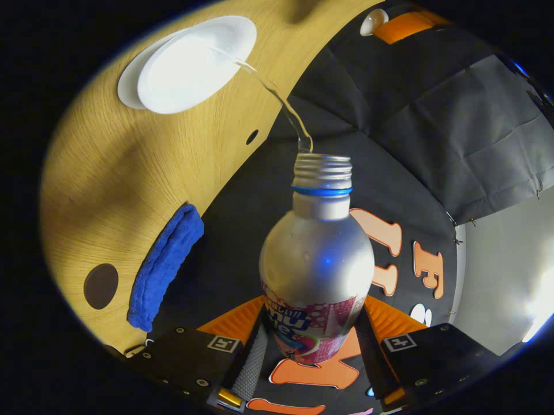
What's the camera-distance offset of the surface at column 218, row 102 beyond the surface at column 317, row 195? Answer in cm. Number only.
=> 15.1
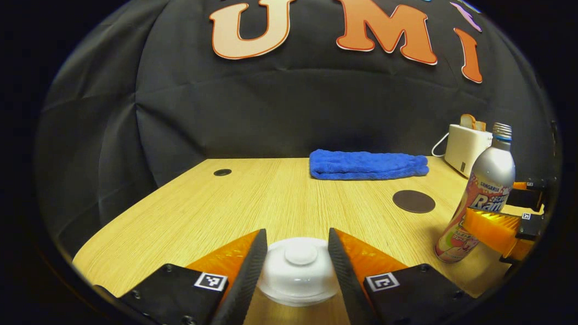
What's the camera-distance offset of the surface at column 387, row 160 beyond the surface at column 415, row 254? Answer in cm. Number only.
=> 30.7
